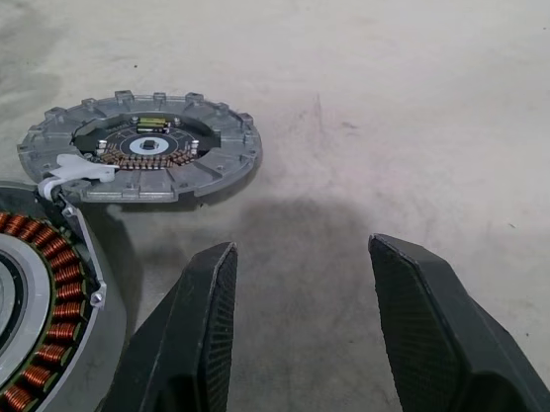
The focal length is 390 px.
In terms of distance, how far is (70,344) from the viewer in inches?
4.15

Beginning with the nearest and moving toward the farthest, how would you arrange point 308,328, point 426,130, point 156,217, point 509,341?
1. point 509,341
2. point 308,328
3. point 156,217
4. point 426,130

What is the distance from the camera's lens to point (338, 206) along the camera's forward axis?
16.7cm

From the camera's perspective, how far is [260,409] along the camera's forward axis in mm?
116

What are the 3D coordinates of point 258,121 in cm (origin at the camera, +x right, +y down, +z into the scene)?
(-0.8, -4.2, 19.8)

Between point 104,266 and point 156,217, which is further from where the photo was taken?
point 156,217

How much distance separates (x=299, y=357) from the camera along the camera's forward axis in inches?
4.97

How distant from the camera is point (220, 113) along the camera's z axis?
188 mm

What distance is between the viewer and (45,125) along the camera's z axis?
0.161 metres

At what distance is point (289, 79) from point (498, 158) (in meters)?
0.113

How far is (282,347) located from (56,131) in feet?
0.404

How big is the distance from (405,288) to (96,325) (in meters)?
0.079

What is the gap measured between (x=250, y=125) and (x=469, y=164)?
0.338ft

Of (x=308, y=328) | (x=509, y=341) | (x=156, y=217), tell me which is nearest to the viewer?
(x=509, y=341)

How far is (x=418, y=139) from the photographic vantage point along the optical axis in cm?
19.4

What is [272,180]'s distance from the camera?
17.5cm

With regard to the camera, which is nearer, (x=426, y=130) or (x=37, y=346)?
(x=37, y=346)

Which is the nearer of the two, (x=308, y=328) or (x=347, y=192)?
(x=308, y=328)

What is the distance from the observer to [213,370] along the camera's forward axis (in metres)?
0.063

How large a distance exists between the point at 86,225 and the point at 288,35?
0.180m

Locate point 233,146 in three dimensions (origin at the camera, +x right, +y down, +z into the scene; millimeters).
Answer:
(-17, -25, 164)

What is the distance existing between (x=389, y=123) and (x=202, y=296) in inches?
6.30

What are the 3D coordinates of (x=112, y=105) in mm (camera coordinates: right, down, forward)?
(-76, -47, 183)
